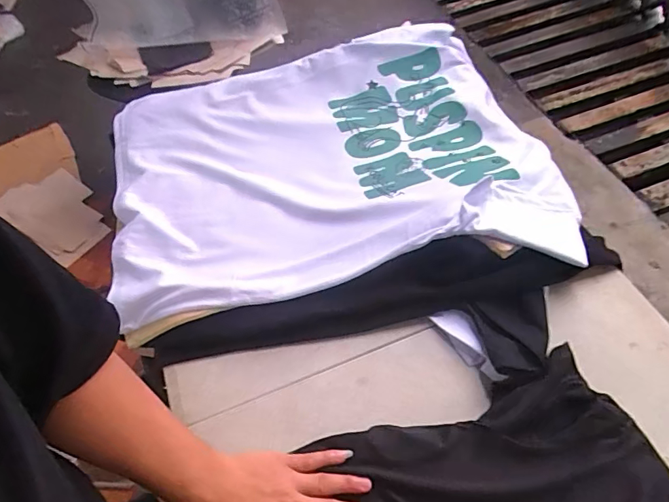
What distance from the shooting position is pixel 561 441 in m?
0.479

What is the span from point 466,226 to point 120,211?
1.633 ft

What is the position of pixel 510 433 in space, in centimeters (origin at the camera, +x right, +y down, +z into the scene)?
(19.0, 19.7, 48.6)

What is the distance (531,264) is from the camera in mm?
559

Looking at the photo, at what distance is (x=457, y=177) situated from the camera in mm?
638

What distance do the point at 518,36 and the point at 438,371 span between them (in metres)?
2.225

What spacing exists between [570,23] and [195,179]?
2378mm

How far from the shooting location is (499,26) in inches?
86.32

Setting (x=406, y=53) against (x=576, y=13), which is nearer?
(x=406, y=53)

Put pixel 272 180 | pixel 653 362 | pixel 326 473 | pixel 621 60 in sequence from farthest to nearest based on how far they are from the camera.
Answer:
pixel 621 60
pixel 272 180
pixel 653 362
pixel 326 473

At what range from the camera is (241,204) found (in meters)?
0.681

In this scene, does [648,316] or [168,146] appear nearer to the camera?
[648,316]

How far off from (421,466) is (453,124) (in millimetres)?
521

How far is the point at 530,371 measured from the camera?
19.78 inches

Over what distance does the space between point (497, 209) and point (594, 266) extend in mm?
160

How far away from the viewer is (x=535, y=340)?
20.67 inches

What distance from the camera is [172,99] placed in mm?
837

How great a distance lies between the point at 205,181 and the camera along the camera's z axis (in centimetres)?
70.4

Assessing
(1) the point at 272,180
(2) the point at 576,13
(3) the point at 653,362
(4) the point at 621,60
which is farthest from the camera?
(2) the point at 576,13

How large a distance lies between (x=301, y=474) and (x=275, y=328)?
0.175 m

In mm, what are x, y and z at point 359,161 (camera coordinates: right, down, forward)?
(40, -147, 715)

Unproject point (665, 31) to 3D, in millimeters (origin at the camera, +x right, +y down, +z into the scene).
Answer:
(1573, -1048, 2083)

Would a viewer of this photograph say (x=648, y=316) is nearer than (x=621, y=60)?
Yes
